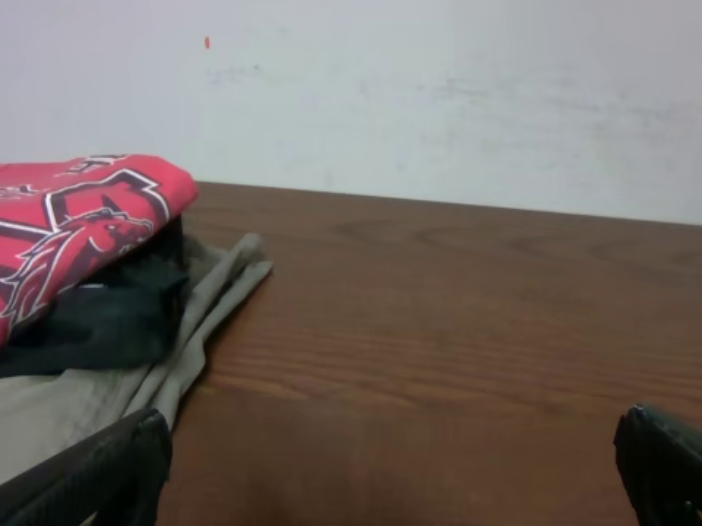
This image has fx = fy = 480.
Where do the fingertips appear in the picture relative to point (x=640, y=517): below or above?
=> above
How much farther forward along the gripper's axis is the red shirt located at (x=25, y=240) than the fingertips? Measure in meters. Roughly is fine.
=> 0.15 meters
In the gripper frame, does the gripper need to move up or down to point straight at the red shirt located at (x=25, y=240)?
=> down
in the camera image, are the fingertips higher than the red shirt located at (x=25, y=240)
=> no
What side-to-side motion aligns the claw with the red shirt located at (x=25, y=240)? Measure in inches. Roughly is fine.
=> 8 inches to the left
